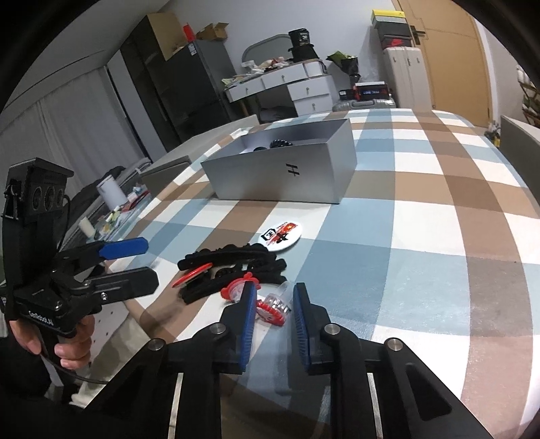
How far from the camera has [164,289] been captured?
18.6 cm

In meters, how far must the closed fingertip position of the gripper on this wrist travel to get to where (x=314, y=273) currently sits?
0.034

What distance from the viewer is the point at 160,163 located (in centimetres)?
62.5

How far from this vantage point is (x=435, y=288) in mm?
102

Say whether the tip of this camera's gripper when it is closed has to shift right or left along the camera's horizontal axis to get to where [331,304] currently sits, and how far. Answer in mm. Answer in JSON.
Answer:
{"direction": "right", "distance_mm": 35}

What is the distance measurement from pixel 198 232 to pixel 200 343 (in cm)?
19.8

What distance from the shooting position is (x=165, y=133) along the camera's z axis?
229.9 cm

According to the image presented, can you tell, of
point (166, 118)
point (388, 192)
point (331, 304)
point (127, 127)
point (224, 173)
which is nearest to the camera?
point (331, 304)

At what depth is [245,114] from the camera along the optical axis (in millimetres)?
1919

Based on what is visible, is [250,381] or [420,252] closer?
[250,381]

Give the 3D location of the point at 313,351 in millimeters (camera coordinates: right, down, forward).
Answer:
(14, 44, 70)

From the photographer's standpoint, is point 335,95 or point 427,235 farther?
point 335,95

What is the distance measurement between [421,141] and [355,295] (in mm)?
295

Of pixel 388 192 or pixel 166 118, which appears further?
pixel 166 118

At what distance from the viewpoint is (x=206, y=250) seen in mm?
191

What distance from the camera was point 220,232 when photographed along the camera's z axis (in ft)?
0.758

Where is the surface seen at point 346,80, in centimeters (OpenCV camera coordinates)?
(66.6, -144.7, 147.5)

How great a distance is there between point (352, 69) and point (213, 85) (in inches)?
51.23

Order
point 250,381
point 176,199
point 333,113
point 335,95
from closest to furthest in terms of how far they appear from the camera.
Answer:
point 250,381 < point 176,199 < point 333,113 < point 335,95

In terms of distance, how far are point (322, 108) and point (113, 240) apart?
171.2 centimetres

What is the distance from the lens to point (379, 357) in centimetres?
6.4

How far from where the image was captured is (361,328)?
10.5 centimetres

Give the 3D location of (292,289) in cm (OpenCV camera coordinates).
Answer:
(1.1, 3.9, 14.3)

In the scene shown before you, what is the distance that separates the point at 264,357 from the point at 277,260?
7.1 centimetres

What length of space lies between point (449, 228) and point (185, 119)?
8.616 feet

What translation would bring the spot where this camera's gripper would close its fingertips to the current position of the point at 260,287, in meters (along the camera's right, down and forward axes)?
(-0.012, 0.003, 0.023)

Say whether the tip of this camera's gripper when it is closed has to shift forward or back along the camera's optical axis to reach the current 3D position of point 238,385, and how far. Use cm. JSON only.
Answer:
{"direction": "back", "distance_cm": 3.0}
